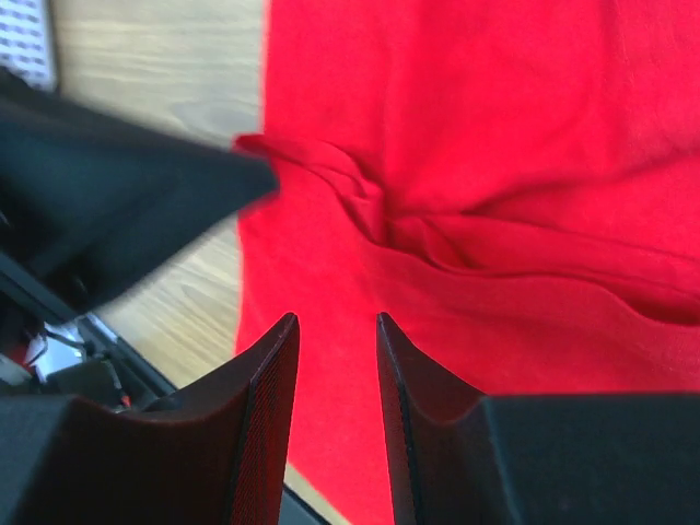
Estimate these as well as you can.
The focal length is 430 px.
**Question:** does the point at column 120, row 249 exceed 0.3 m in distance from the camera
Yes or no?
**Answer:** No.

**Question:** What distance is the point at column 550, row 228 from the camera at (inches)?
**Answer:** 5.7 in.

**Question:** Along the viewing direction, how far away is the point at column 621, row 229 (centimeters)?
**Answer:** 13.3 cm.

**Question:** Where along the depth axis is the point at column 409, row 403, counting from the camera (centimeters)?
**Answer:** 7.5 cm.

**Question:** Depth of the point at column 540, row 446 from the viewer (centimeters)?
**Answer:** 3.2 cm.

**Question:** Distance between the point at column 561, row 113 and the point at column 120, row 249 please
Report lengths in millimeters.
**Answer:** 153 mm.

